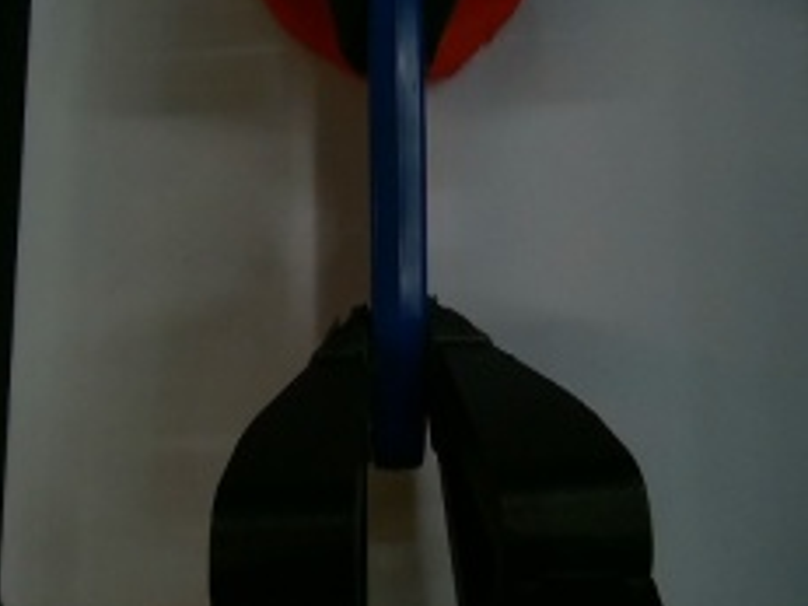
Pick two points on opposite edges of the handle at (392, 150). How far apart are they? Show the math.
True span: about 1.2 cm
Edges: (372, 150), (424, 150)
Span in the image = 424 - 372 = 52 px
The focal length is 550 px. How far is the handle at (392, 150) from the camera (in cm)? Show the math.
Distance = focal length * true span / span in the image = 550 * 1.2 / 52 = 12.7 cm
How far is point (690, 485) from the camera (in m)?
0.153
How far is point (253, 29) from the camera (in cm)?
17.9
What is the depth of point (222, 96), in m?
0.177
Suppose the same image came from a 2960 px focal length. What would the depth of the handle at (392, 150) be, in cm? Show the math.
Distance = focal length * true span / span in the image = 2960 * 1.2 / 52 = 68.3 cm
